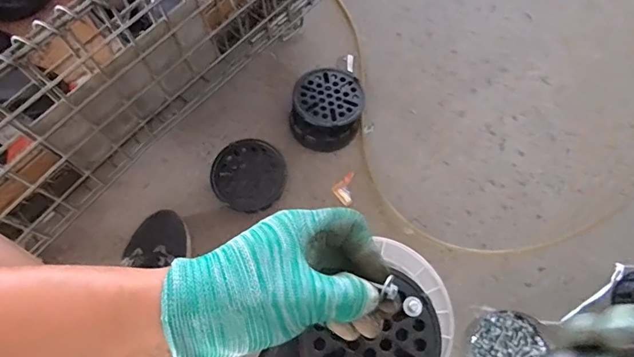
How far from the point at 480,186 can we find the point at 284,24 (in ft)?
1.491

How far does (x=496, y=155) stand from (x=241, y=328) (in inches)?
27.74

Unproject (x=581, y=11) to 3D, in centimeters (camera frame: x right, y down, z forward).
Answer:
(57.3, -36.1, 91.0)

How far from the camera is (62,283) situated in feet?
0.703

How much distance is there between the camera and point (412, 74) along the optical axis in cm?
85.3

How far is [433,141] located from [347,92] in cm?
18.8

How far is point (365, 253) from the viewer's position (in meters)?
0.278

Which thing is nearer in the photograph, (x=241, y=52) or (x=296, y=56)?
(x=241, y=52)

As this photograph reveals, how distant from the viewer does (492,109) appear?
81.7 cm

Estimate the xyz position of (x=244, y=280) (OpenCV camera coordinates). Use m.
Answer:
(-0.040, 0.055, 0.230)

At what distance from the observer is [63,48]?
16.97 inches

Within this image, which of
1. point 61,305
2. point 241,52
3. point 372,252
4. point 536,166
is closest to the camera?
point 61,305

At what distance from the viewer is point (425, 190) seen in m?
0.773

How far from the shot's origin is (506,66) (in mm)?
827

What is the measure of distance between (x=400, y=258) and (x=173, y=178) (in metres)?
0.490

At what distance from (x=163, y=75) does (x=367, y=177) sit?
398mm

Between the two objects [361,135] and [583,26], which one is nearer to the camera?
[361,135]

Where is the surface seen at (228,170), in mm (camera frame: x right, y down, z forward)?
(-164, -15, 774)

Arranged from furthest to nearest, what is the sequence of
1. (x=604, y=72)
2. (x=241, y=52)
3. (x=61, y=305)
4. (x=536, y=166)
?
(x=604, y=72)
(x=536, y=166)
(x=241, y=52)
(x=61, y=305)

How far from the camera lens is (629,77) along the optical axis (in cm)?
89.5

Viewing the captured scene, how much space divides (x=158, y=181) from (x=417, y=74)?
554 mm

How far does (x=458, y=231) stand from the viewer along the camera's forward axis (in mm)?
759
